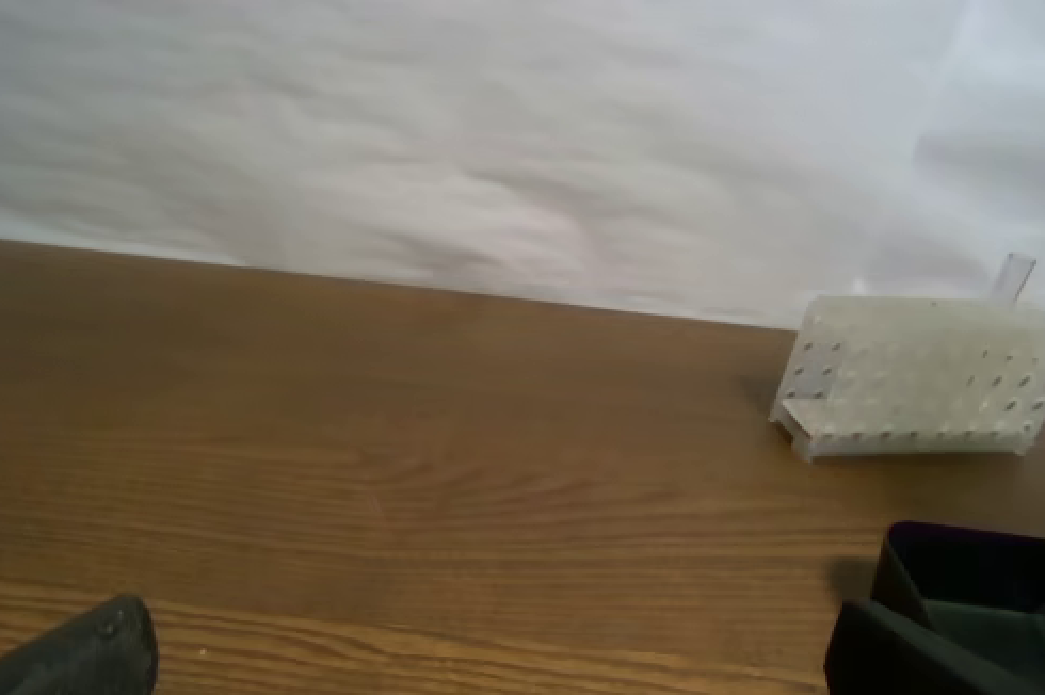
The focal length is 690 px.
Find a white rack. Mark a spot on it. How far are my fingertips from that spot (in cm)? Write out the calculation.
Where the fingertips would meet: at (488, 641), depth ≈ 9.6 cm
White rack: at (918, 374), depth ≈ 43.6 cm
Forward = object depth - fingertip depth = 43.6 - 9.6 = 34.0 cm
Right of the fingertips ≈ 27.4 cm
Down from the fingertips ≈ -4.3 cm
Distance = sqrt(forward^2 + right^2 + down^2) = sqrt(34.0^2 + 27.4^2 + (-4.3)^2) = 43.9 cm
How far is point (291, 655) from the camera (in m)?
0.292
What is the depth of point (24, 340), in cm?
49.6
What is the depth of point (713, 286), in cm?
62.4
